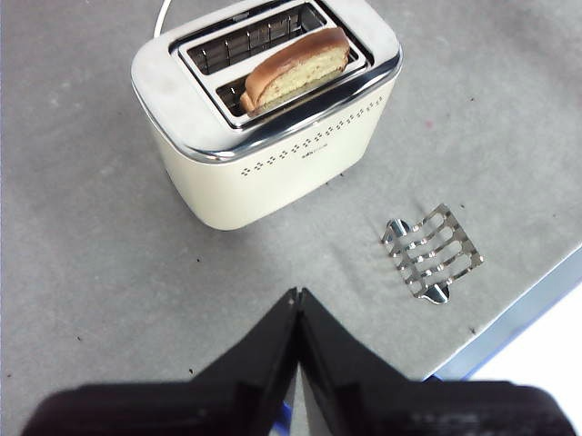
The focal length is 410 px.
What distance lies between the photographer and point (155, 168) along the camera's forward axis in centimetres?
53.3

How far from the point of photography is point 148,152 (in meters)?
0.54

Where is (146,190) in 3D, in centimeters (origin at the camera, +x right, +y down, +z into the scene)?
(-18.9, -3.6, 51.9)

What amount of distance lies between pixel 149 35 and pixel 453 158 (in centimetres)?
48.0

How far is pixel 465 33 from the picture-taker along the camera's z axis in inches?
26.79

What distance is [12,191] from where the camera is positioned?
0.50 meters

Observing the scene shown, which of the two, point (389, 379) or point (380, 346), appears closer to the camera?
point (389, 379)

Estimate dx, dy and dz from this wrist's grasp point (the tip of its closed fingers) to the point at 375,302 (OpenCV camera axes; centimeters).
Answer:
(9.0, 6.9, 36.6)

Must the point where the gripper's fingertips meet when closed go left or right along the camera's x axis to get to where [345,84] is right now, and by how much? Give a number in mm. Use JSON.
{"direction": "right", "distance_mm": 43}

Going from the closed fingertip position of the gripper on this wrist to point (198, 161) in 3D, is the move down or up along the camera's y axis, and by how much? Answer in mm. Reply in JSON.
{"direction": "up", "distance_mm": 78}

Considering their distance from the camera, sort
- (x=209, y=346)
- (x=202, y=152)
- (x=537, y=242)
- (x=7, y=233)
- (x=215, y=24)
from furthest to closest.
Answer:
(x=537, y=242) > (x=7, y=233) > (x=209, y=346) > (x=215, y=24) > (x=202, y=152)

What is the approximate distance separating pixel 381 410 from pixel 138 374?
0.44m

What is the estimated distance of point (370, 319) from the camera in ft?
1.57

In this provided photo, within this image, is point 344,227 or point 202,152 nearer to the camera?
point 202,152

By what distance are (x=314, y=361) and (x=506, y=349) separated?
1.565ft

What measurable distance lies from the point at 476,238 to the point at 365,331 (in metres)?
0.20

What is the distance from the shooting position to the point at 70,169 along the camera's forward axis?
521 mm

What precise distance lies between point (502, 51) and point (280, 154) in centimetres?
49.8

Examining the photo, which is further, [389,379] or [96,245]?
[96,245]

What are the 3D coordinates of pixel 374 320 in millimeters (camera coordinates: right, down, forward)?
(89, 118, 480)

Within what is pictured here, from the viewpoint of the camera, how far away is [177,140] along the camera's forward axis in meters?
0.34

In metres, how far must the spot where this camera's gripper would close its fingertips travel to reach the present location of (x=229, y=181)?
0.27

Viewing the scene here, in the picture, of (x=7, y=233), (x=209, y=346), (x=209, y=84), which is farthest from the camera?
(x=7, y=233)

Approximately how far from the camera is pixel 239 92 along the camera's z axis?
38.7 cm

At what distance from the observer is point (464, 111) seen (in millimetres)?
615

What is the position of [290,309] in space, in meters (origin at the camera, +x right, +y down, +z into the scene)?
(-0.002, 0.025, 0.112)

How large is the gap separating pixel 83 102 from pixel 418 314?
1.696ft
